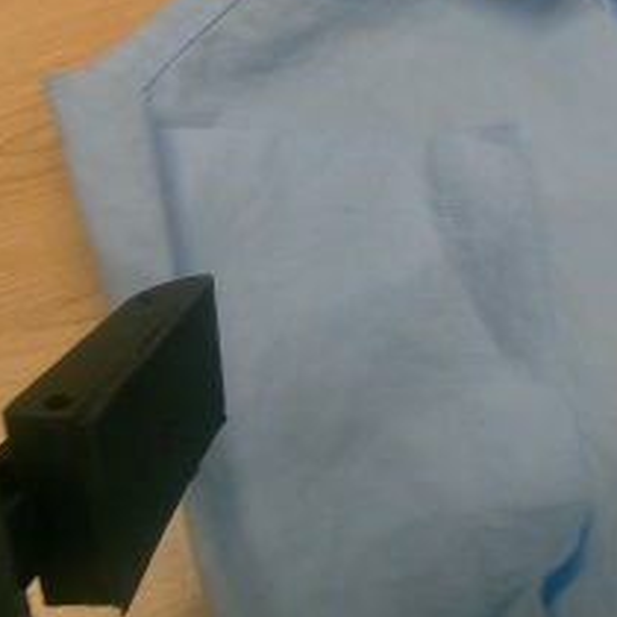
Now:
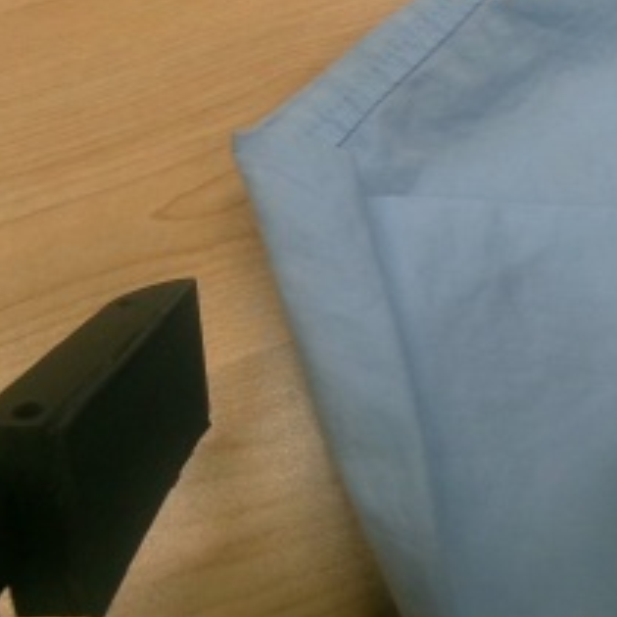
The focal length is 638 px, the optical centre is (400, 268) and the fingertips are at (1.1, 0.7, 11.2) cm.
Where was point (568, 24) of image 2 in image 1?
out of view
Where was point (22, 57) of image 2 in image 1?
out of view
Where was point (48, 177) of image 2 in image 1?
out of view
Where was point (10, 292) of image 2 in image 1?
out of view
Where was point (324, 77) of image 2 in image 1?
[132, 37]
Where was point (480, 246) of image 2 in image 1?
[257, 164]
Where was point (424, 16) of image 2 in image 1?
out of view
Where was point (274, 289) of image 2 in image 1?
[71, 193]
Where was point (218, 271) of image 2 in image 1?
[45, 194]
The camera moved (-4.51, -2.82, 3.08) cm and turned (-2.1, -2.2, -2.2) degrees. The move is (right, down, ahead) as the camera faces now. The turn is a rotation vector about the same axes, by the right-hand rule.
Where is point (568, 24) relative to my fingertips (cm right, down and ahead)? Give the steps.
Match in image 1: out of view, so can't triangulate
Depth by eye ≈ 15.0 cm
Right of the camera = (x − centre x) × depth ÷ focal length = (568 − 400) × 15.0 ÷ 638 = 3.9 cm
Down from the camera = (y − centre y) × depth ÷ focal length = (24 − 268) × 15.0 ÷ 638 = -5.7 cm
Offset = (right, down, depth) − fingertips = (3.9, -5.7, 15.0) − (1.1, 0.7, 11.2) = (2.8, -6.4, 3.8) cm
Between the fingers? no
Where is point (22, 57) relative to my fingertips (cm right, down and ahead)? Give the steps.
Match in image 1: out of view, so can't triangulate
Depth by eye ≈ 14.1 cm
Right of the camera ≈ -8.5 cm
Down from the camera ≈ -4.7 cm
Offset = (right, down, depth) − fingertips = (-8.5, -4.7, 14.1) − (1.1, 0.7, 11.2) = (-9.6, -5.4, 2.9) cm
Between the fingers? no
